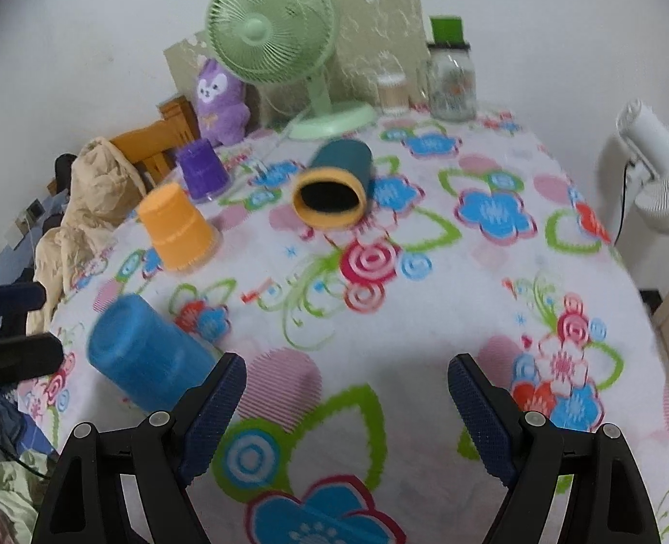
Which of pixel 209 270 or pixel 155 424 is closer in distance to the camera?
pixel 155 424

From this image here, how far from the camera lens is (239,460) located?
0.148 meters

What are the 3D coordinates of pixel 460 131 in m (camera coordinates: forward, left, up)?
(0.395, -0.193, 0.219)

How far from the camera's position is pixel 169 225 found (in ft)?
0.833

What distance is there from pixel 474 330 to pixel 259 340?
15.1 centimetres

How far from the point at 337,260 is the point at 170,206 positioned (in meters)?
0.167

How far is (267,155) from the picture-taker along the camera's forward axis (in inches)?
18.37

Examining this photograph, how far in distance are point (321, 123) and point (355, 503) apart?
51.5 cm

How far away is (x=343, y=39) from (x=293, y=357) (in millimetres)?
593

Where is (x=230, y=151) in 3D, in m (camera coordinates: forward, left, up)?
(0.544, 0.212, 0.245)

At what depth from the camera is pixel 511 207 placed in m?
0.251

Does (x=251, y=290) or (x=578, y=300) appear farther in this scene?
(x=251, y=290)

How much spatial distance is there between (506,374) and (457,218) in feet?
0.503

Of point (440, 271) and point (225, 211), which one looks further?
point (225, 211)

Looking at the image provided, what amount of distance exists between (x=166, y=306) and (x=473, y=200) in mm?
322

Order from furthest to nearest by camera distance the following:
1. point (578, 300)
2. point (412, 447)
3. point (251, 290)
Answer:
point (251, 290) → point (578, 300) → point (412, 447)

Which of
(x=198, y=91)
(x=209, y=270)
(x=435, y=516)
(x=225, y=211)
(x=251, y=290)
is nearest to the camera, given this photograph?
(x=435, y=516)

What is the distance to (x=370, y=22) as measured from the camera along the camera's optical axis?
0.428m

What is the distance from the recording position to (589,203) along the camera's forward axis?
0.564m

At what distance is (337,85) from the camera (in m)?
0.544

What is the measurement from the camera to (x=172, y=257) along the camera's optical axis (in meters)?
0.273

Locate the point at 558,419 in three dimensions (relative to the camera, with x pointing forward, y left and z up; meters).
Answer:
(0.119, -0.128, -0.084)

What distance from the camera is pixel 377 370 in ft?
0.571
